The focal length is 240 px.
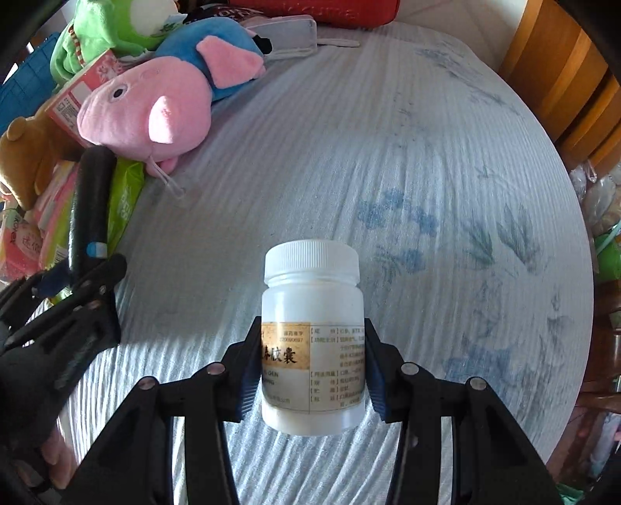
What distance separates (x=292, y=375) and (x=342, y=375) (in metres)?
0.018

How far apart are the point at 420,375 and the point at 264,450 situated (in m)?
0.121

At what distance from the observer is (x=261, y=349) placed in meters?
0.089

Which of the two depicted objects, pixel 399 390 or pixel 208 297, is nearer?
pixel 399 390

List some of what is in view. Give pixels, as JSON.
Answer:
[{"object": "tablecloth", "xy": [427, 175]}]

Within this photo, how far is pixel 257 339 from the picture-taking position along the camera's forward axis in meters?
0.092

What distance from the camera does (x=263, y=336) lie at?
0.088 meters

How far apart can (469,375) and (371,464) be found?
9.0 cm

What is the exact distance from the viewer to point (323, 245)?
3.57 inches

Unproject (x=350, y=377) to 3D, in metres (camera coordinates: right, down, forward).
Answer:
(0.015, 0.041, 0.079)

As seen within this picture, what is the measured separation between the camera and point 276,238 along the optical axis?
16.7 cm

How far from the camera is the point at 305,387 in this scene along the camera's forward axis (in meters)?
0.074

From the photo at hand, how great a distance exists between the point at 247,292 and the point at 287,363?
8.7 cm

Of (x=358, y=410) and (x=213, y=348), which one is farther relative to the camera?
(x=213, y=348)

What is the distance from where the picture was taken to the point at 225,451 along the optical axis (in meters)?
0.042

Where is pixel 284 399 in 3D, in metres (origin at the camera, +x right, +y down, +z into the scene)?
(-0.009, 0.048, 0.075)

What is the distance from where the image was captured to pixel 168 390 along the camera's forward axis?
0.061 metres
